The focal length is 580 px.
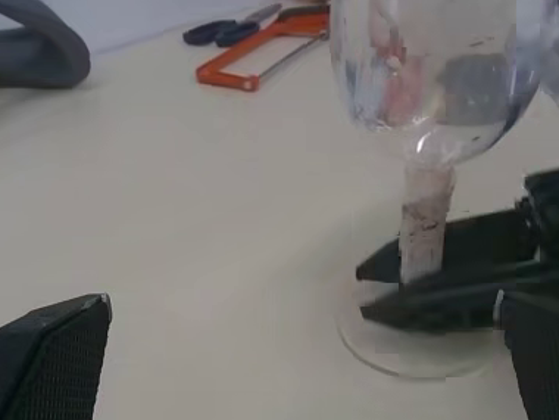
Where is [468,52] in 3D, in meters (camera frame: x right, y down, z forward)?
(0.053, -0.044, 0.171)

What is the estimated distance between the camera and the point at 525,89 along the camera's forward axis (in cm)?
17.4

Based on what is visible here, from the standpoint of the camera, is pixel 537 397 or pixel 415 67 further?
pixel 415 67

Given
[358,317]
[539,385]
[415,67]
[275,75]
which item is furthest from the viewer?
[275,75]

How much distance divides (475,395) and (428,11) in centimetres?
14.2

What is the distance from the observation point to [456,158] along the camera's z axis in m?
0.19

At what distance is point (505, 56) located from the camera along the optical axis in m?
0.17

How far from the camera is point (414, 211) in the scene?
0.21 meters

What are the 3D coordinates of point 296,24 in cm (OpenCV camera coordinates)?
(1.8, -21.3, 69.5)

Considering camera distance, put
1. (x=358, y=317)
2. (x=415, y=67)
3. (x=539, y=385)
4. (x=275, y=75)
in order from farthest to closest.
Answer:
(x=275, y=75) > (x=358, y=317) > (x=415, y=67) > (x=539, y=385)

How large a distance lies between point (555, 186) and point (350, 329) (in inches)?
3.96

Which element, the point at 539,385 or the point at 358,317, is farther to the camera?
the point at 358,317

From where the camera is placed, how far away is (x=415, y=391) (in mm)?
227

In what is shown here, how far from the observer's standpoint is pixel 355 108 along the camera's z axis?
19.4 cm

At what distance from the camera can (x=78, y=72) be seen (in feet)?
1.78

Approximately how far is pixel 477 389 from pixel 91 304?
7.05 inches

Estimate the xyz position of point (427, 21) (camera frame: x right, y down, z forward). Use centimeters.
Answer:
(4.1, -5.3, 17.1)

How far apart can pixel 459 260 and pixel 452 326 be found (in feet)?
0.09

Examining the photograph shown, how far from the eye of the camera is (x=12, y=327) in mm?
76

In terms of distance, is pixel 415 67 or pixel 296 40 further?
pixel 296 40

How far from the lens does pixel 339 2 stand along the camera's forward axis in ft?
0.61

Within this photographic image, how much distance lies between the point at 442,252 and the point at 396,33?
9.3cm

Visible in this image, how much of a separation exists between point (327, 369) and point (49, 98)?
0.44 metres
